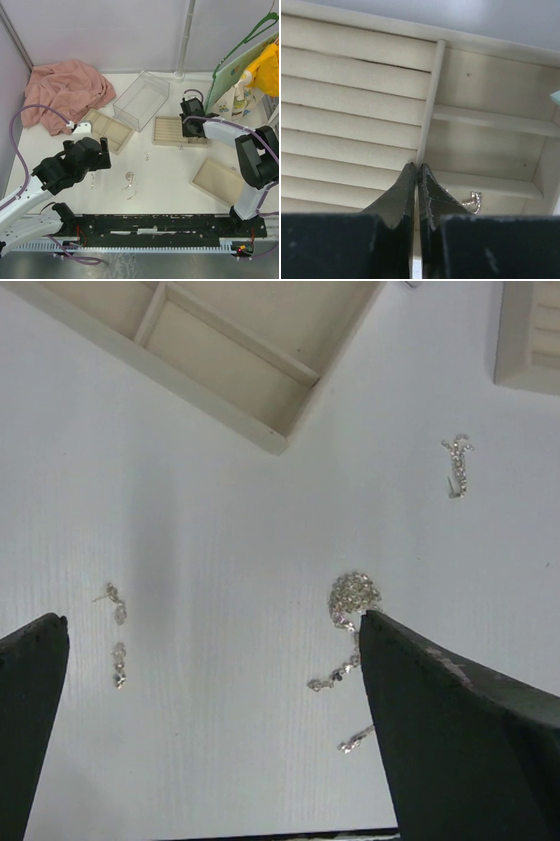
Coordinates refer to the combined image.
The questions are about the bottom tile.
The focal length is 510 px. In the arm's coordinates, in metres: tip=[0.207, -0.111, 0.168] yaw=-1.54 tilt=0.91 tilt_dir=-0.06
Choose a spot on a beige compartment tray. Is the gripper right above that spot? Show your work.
Beige compartment tray: at (229, 339)
Where the gripper would land: (184, 599)
Offset right in the image ≈ 0.028 m
Offset up in the image ≈ 0.157 m
Image right, in the arm's axes = (cos(yaw), sin(yaw)) = (cos(-1.54), sin(-1.54)) = (0.031, -1.000)
Image up, in the arm's axes = (-sin(yaw), cos(yaw)) = (1.000, 0.031)
Move = offset right · image right + offset up · image up = 0.028 · (0.031, -1.000) + 0.157 · (1.000, 0.031) = (0.158, -0.023) m
New position = tip + move = (0.207, -0.111) + (0.158, -0.023) = (0.365, -0.134) m
Distance to move = √(0.158² + (-0.023)²) = 0.160 m
Lined up (within 0.02 m)? 0.160 ≥ 0.02, so no
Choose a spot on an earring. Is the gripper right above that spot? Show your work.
Earring: at (455, 465)
Where the gripper would land: (184, 599)
Offset right in the image ≈ 0.176 m
Offset up in the image ≈ 0.084 m
Image right, in the arm's axes = (cos(yaw), sin(yaw)) = (cos(-1.54), sin(-1.54)) = (0.031, -1.000)
Image up, in the arm's axes = (-sin(yaw), cos(yaw)) = (1.000, 0.031)
Move = offset right · image right + offset up · image up = 0.176 · (0.031, -1.000) + 0.084 · (1.000, 0.031) = (0.089, -0.173) m
New position = tip + move = (0.207, -0.111) + (0.089, -0.173) = (0.296, -0.284) m
Distance to move = √(0.089² + (-0.173)²) = 0.195 m
Lined up (within 0.02 m)? 0.195 ≥ 0.02, so no
